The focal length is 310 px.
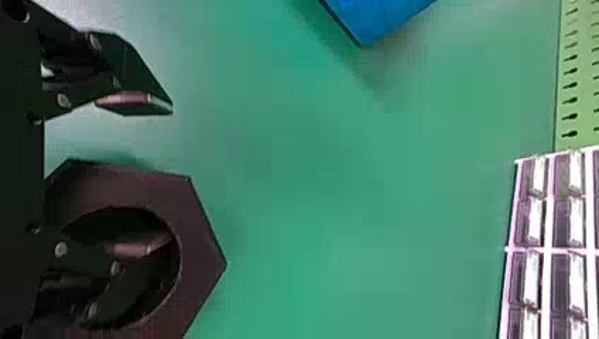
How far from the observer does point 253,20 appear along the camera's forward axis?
0.700 feet

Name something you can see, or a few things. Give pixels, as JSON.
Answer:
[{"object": "black hexagonal nut", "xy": [201, 266]}, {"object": "green table", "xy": [353, 212]}]
